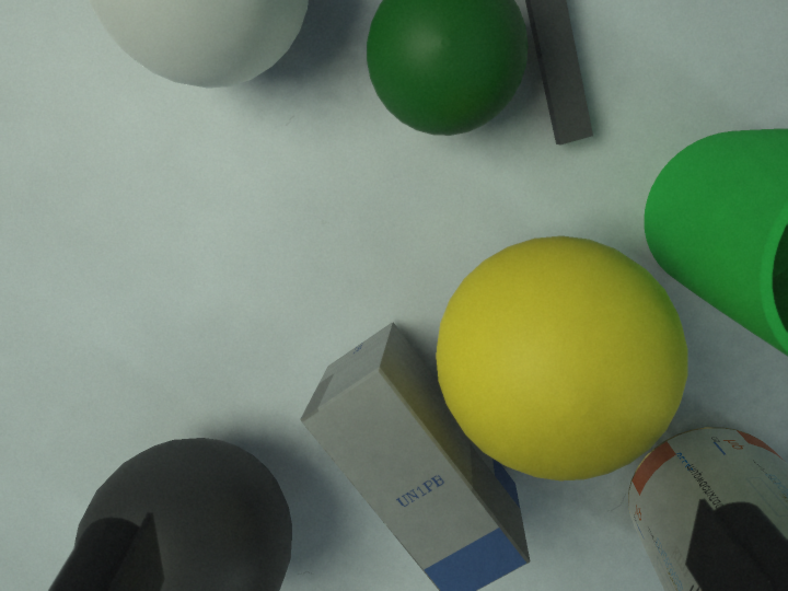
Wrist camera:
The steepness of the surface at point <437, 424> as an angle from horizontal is 90°.
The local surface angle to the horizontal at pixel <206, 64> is 63°.
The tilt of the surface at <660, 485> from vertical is 0°.
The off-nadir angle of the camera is 16°.
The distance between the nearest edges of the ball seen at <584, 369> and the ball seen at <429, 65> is 3.3 centimeters.
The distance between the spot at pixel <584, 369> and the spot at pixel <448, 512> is 6.6 centimeters.
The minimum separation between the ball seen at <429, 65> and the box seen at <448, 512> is 6.3 centimeters.
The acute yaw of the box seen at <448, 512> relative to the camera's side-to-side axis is 53°.
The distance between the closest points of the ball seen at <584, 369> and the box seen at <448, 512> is 0.7 centimeters.
